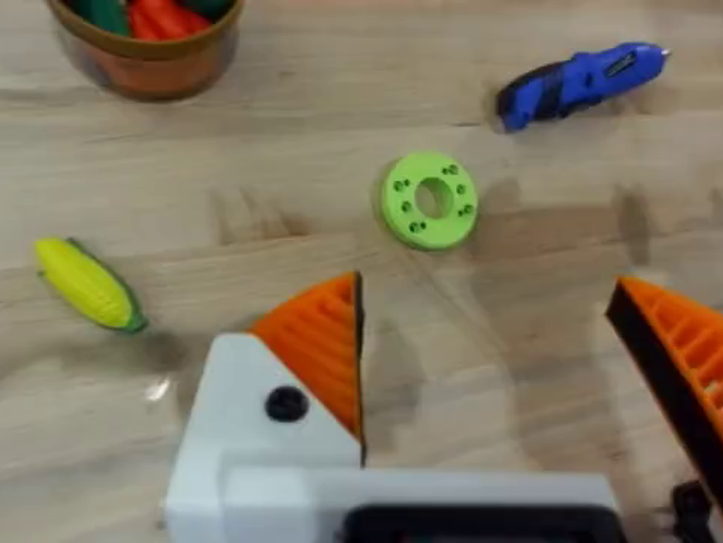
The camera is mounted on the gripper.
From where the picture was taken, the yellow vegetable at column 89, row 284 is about 0.38 m away.
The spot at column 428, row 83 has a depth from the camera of 0.53 m.
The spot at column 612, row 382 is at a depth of 0.53 m.
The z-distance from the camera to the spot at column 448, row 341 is 0.49 m.
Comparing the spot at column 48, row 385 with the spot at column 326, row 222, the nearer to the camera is the spot at column 48, row 385.
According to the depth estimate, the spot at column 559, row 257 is 0.54 m from the camera.
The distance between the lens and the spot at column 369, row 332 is 0.47 m.
